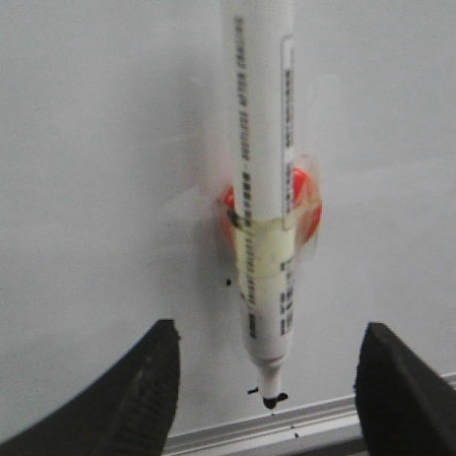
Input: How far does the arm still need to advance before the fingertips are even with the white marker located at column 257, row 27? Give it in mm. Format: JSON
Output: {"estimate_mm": 10}
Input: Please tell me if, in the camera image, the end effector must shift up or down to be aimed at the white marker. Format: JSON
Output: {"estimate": "up"}
